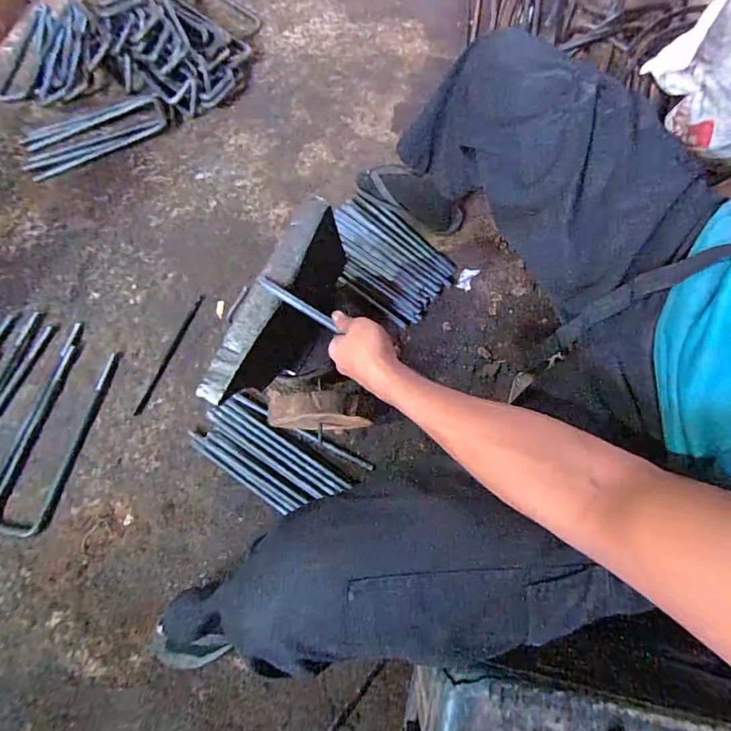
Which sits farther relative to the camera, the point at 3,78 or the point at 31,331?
the point at 3,78

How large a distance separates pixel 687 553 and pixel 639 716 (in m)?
0.311

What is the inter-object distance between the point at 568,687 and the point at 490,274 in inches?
29.29

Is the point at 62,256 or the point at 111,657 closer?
the point at 111,657

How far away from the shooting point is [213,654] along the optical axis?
75.8 centimetres

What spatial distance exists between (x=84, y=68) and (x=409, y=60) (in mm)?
883

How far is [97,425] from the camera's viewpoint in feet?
3.051

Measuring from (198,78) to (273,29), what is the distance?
33.5 centimetres

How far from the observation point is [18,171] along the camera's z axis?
3.909ft

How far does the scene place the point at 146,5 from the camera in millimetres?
1123

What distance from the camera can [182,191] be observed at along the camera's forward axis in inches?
43.59

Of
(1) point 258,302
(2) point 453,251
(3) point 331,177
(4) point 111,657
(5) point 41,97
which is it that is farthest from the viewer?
(5) point 41,97

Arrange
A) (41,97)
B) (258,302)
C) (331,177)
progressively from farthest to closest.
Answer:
(41,97), (331,177), (258,302)

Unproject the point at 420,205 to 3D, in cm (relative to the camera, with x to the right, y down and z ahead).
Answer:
(12.8, -36.7, 97.9)

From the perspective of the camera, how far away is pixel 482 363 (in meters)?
0.884

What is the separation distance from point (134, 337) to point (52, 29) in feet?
3.667

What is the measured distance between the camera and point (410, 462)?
0.837m

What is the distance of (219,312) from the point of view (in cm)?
97.2

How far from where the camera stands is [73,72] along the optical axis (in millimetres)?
1236

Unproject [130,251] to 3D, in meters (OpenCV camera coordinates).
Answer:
(-0.544, -0.271, 1.069)

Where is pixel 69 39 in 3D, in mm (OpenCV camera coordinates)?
(-833, -929, 1284)

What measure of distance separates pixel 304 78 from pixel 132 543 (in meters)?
1.180
